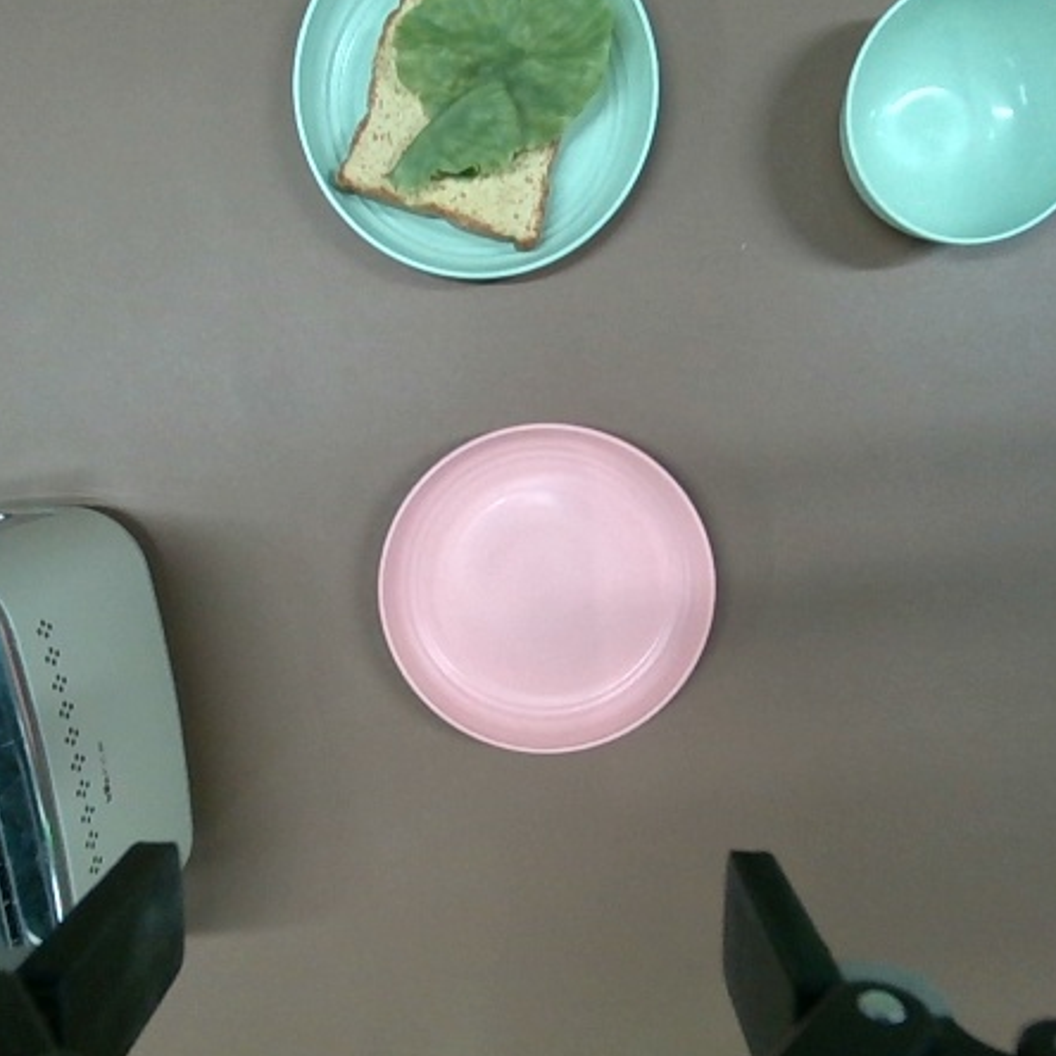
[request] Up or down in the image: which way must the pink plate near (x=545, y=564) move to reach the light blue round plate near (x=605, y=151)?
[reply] up
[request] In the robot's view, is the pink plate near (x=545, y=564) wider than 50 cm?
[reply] No.
